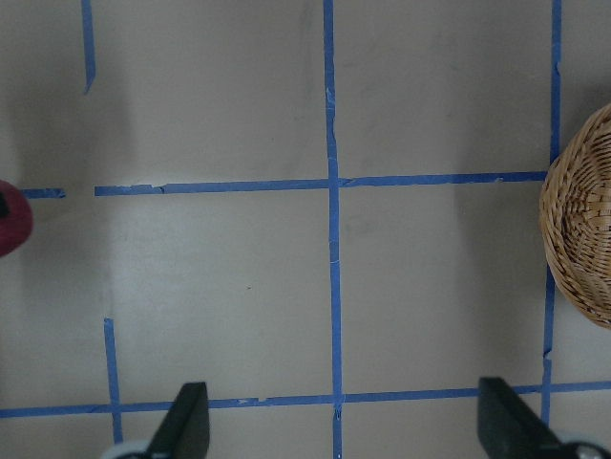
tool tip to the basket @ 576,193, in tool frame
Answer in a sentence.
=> It's 26.4 cm to the right, 6.1 cm up and 30.6 cm forward.
